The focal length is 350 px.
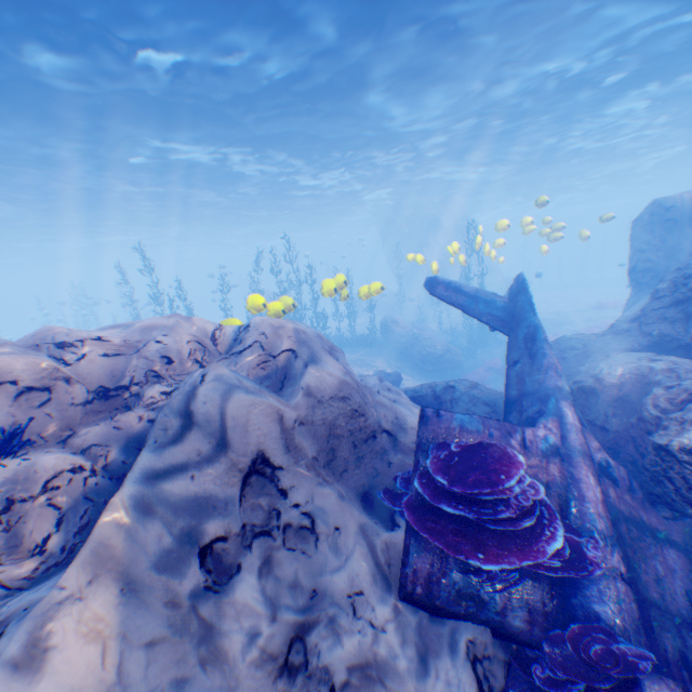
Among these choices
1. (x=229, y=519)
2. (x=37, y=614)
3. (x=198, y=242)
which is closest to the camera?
(x=37, y=614)

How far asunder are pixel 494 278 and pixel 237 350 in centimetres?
3722

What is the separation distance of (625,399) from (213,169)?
80.1 feet

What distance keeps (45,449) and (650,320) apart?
38.6 ft

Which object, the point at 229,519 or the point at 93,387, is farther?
the point at 93,387

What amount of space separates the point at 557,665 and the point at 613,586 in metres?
1.21

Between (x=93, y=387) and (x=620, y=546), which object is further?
(x=93, y=387)

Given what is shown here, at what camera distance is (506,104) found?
59.5ft

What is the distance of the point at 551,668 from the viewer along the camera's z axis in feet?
11.8

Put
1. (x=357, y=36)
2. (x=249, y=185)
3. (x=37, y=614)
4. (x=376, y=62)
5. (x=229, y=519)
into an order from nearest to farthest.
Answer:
(x=37, y=614) → (x=229, y=519) → (x=357, y=36) → (x=376, y=62) → (x=249, y=185)

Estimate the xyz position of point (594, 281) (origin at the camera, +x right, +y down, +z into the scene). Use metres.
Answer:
(39.47, -10.23, 55.03)

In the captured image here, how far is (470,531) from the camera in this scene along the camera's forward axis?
13.0 feet

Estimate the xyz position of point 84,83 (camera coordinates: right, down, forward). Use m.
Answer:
(-9.43, -9.47, 12.49)

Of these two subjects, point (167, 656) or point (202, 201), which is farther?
point (202, 201)

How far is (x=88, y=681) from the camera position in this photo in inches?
86.6

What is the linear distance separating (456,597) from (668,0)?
63.3 feet

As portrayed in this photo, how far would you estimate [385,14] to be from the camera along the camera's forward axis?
10922 mm

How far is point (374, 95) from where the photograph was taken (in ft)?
51.5

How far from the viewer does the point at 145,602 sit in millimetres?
2609

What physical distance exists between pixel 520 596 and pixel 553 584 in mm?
493

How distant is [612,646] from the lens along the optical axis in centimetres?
358

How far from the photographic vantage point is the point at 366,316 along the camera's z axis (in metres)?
41.9

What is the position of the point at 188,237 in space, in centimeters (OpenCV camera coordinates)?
(-2059, -1422, 4528)
